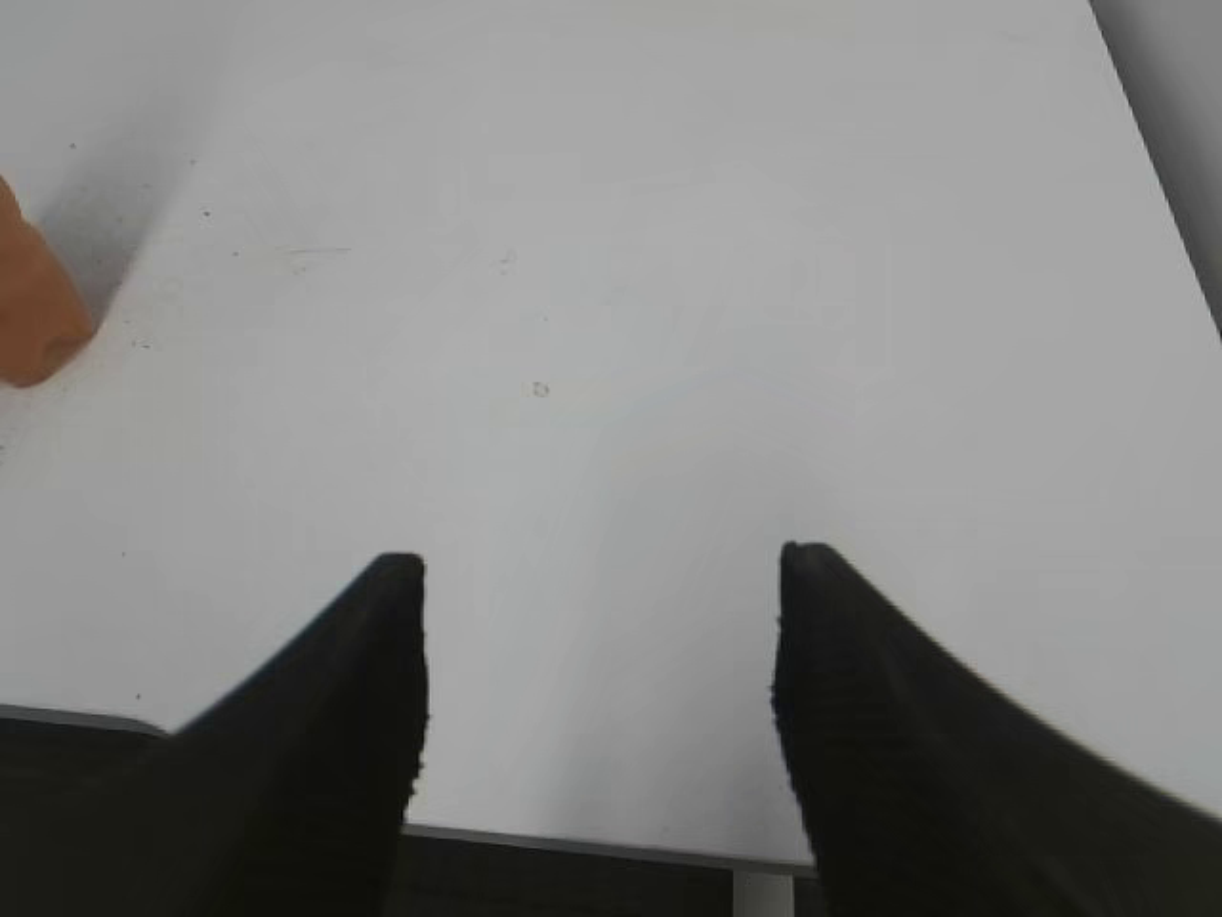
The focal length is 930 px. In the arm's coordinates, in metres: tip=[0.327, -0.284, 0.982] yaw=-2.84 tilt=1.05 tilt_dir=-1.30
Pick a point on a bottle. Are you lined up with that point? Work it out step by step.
Bottle: pixel (29, 308)
Spot straight below the gripper: (555, 901)
Offset right in the picture ≈ -0.212 m
Offset up in the picture ≈ 0.207 m
Picture right, in the arm's axes = (cos(yaw), sin(yaw)) = (cos(-2.84), sin(-2.84)) = (-0.955, -0.297)
Picture up, in the arm's axes = (-sin(yaw), cos(yaw)) = (0.297, -0.955)
Move = offset right × picture right + offset up × picture up = -0.212 × (-0.955, -0.297) + 0.207 × (0.297, -0.955) = (0.264, -0.135) m
Target = tip + move = (0.327, -0.284) + (0.264, -0.135) = (0.591, -0.419) m
Length of the move = √(0.264² + (-0.135)²) = 0.297 m
Lined up (within 0.02 m)? 0.297 ≥ 0.02, so no
